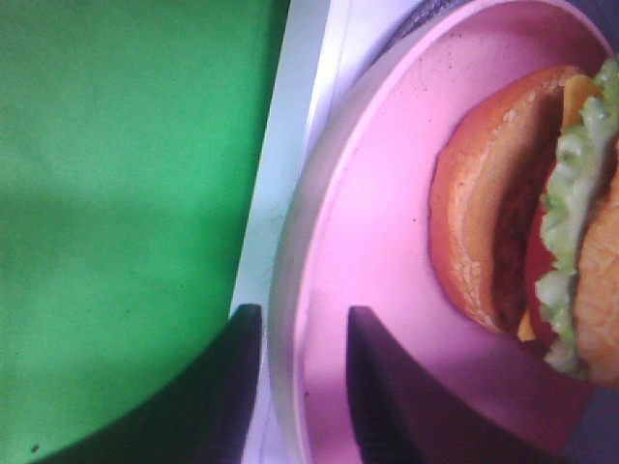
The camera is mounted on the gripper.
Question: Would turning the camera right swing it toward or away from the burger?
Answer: toward

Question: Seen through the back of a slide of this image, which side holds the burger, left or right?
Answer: left

